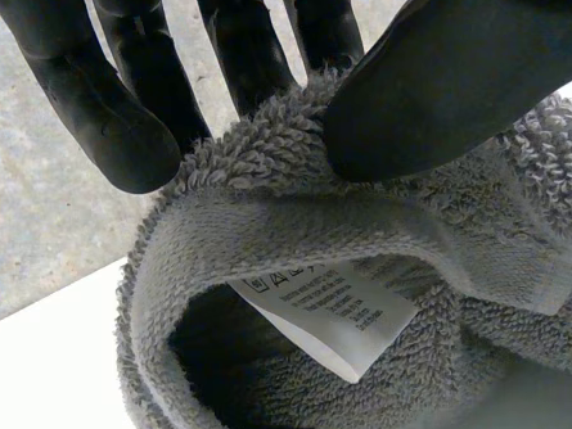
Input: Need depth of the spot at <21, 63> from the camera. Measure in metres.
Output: ~0.556 meters
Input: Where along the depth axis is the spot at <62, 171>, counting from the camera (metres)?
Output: ~0.587 meters
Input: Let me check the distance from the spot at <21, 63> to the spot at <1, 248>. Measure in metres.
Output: ~0.208 meters
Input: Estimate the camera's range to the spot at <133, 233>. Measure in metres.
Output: ~0.634 meters
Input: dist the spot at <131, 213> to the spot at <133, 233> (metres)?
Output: ~0.024 meters
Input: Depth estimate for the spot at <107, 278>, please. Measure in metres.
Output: ~0.569 meters
